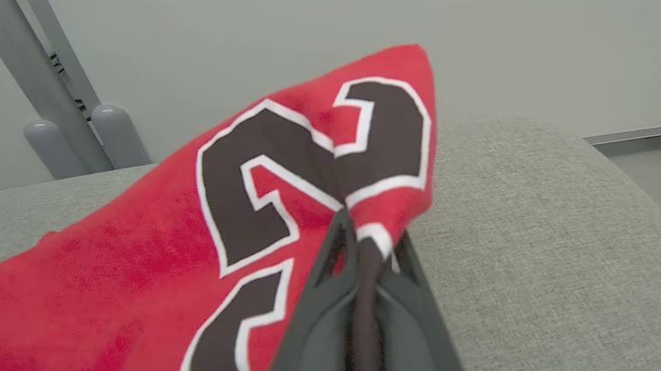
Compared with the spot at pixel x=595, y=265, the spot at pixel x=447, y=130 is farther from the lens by 3.1 inches.
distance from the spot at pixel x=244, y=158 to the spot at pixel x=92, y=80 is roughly 18.3 inches
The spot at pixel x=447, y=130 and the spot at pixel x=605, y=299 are 5.5 inches apart.
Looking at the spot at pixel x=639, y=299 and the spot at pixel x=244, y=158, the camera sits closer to the spot at pixel x=244, y=158.
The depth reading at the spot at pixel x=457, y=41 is 21.6 inches.
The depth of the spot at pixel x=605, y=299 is 8.0 inches.
